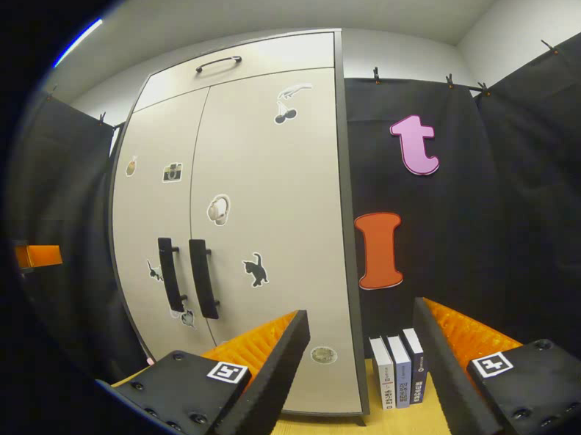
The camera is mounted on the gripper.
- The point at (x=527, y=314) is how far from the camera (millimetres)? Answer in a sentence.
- In camera coordinates, the point at (x=527, y=314) has a depth of 504 mm.
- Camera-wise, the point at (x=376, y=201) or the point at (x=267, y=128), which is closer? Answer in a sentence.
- From the camera's viewpoint, the closer of the point at (x=376, y=201) and the point at (x=267, y=128) is the point at (x=267, y=128).
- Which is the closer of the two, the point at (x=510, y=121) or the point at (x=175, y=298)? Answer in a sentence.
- The nearer to the camera, of the point at (x=510, y=121) and the point at (x=175, y=298), is the point at (x=175, y=298).
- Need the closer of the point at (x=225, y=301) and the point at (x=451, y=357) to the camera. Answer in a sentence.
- In this photo, of the point at (x=225, y=301) and the point at (x=451, y=357), the one closer to the camera is the point at (x=451, y=357).
